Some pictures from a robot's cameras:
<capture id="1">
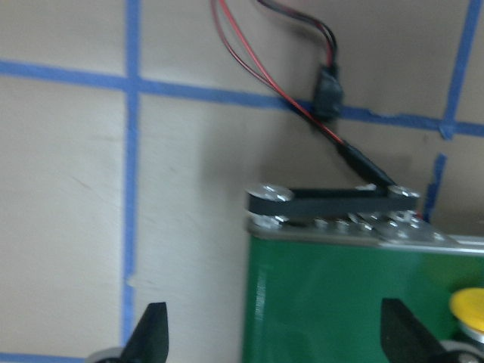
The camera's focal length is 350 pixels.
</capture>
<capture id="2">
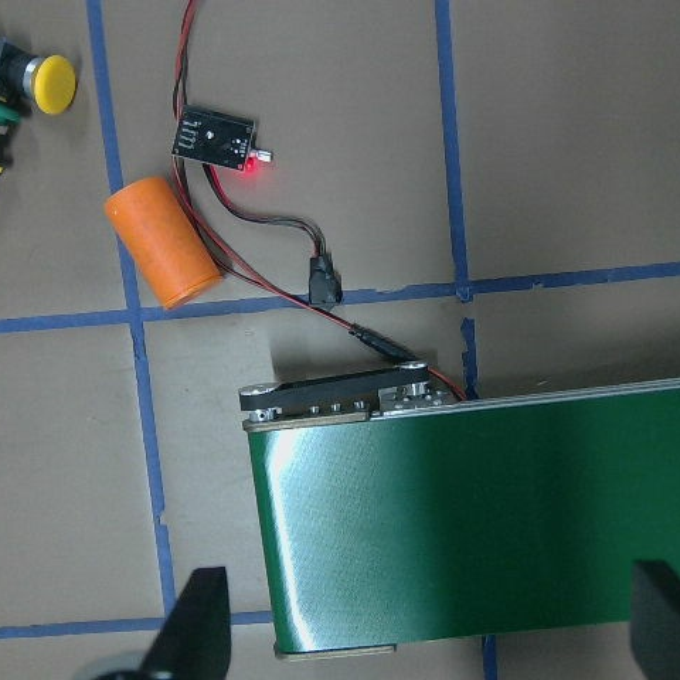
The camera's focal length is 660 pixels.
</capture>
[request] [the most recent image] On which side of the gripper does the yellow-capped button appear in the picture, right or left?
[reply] Left
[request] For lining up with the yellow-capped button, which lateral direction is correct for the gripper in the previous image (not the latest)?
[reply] Right
